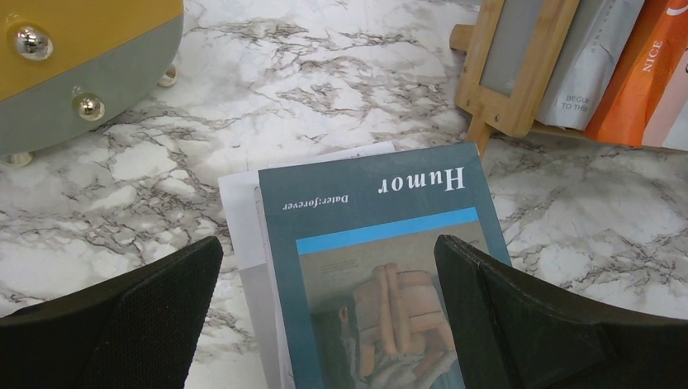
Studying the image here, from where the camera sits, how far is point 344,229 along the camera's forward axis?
25.1cm

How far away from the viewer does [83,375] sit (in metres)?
0.069

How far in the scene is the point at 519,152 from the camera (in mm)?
443

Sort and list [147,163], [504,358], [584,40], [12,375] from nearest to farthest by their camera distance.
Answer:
[12,375], [504,358], [584,40], [147,163]

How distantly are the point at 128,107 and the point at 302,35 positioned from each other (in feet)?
0.704

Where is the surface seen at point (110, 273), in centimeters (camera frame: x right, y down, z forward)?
(-21.1, 7.2, 32.0)

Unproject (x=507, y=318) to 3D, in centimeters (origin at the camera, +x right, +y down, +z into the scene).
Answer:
(3.9, 3.0, 8.5)

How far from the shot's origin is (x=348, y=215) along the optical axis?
10.01 inches

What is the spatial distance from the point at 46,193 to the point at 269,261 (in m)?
0.251

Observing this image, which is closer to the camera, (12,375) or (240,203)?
(12,375)

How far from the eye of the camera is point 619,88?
0.268 m

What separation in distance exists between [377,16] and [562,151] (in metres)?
0.296

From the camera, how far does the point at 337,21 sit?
458 millimetres

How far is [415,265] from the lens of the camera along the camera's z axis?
0.828 feet

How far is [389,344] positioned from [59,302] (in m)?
0.195

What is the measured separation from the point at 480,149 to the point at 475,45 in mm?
125

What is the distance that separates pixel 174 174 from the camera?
35.9 centimetres

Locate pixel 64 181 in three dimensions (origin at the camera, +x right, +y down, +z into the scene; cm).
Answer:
(-26.6, -1.2, 33.8)

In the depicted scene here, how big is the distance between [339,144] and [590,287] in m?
0.329

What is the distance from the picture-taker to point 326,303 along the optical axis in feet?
0.765

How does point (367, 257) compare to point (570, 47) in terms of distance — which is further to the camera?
point (570, 47)

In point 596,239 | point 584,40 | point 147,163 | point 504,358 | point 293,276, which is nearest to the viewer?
point 504,358

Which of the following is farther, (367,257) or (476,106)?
(476,106)
